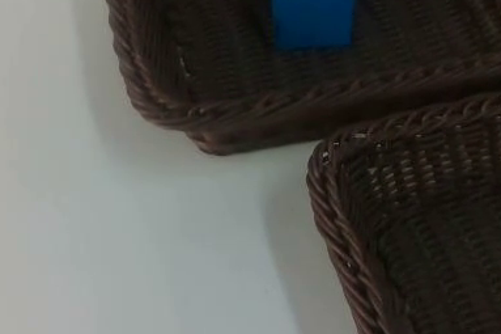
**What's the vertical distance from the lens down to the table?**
15.9 in

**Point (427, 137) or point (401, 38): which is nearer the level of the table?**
Point (401, 38)

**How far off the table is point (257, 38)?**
0.7 in

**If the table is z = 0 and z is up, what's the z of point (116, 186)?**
0.0 in

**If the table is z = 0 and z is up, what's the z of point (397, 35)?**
0.6 in

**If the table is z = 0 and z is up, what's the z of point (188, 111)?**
2.8 in

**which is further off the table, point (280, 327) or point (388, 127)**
Point (388, 127)

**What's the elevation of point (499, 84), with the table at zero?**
2.1 in

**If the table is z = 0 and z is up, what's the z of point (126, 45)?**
2.8 in

